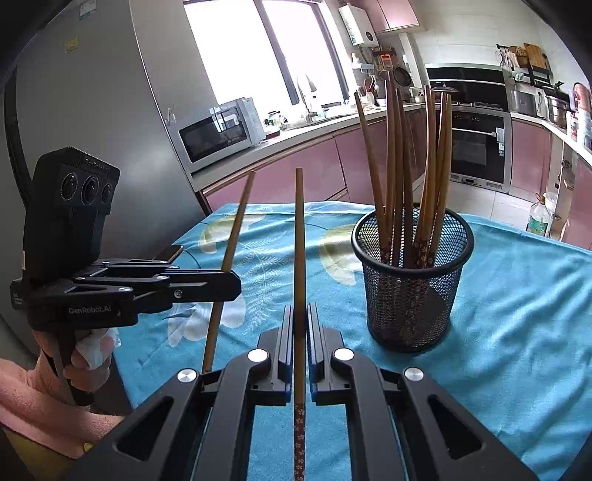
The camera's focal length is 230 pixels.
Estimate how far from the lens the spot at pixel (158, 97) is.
868 mm.
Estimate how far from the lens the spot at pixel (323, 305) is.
244 mm.
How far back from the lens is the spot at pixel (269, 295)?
281 mm.
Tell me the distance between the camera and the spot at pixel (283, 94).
1511 mm.
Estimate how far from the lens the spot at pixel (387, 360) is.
170 mm.
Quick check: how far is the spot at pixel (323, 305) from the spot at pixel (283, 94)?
1869 mm.
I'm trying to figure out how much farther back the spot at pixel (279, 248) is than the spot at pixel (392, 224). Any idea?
184 mm.
